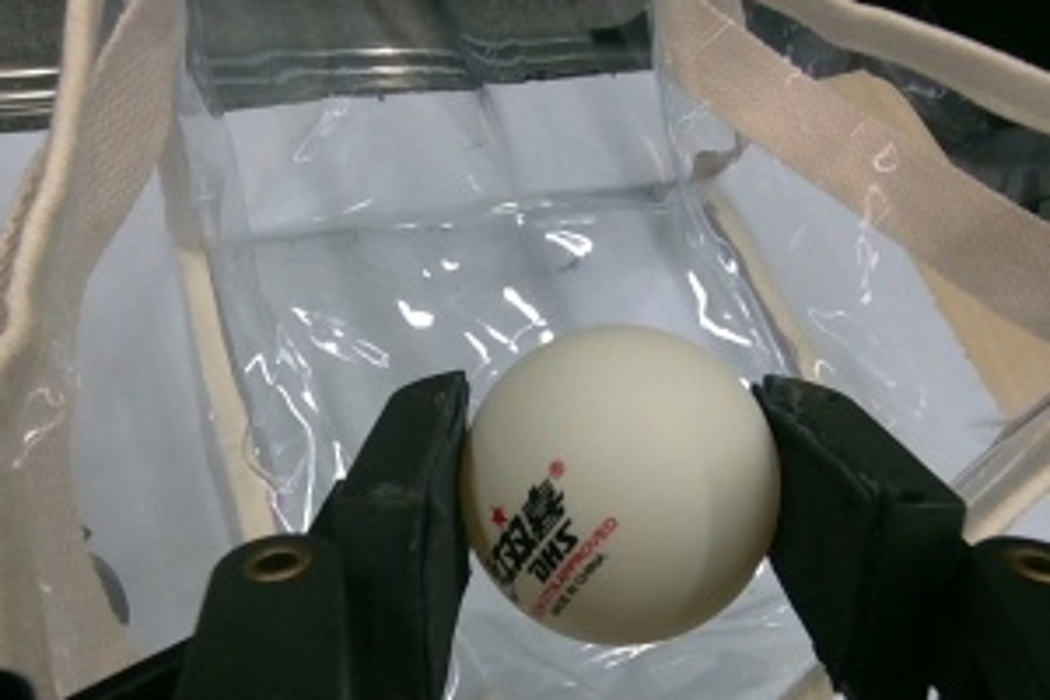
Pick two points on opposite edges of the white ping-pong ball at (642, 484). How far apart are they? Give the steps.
Actual span ~ 3.5 cm
Endpoints: (463, 484), (778, 484)
Apparent span = 778 - 463 = 315 px
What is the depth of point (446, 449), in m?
0.083
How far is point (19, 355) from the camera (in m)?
0.097
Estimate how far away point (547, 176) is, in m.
0.359
